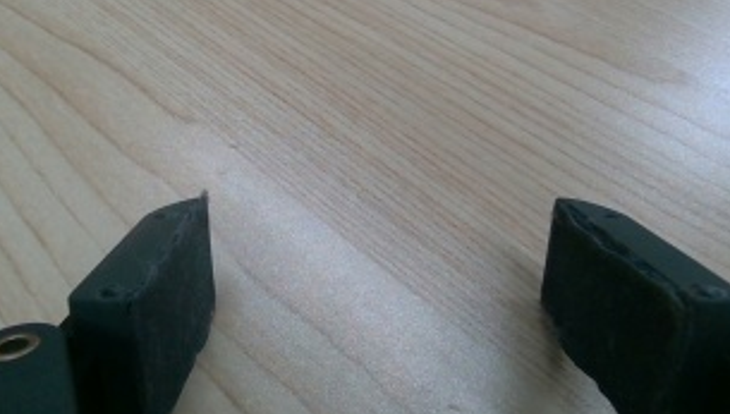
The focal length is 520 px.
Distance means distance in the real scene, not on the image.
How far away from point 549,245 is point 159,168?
0.283ft

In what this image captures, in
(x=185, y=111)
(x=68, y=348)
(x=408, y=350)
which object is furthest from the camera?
(x=185, y=111)

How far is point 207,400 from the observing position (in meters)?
0.10

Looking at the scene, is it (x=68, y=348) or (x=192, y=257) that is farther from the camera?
(x=192, y=257)

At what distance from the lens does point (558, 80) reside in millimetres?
139

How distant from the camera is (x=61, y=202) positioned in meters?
0.11

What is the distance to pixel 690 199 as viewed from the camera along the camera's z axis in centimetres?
12.2

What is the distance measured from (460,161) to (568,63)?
46 mm

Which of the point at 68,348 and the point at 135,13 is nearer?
the point at 68,348

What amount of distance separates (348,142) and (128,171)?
0.05m

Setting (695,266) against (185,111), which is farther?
(185,111)

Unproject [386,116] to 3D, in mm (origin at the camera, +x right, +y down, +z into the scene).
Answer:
(5, -23, 131)

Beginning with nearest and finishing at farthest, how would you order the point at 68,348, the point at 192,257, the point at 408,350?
the point at 68,348 → the point at 192,257 → the point at 408,350

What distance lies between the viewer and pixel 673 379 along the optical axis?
66 millimetres

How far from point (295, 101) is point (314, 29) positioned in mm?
27

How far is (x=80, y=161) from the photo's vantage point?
120 millimetres

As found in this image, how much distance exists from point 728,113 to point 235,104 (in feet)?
0.41

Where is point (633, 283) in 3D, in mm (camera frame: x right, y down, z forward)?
(36, 10, 71)

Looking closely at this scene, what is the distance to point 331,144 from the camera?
0.411 feet

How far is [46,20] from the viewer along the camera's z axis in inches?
5.63

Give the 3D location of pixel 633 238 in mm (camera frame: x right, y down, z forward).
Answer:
(39, 4, 77)

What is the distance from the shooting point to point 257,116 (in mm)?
129

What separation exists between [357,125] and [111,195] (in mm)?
60
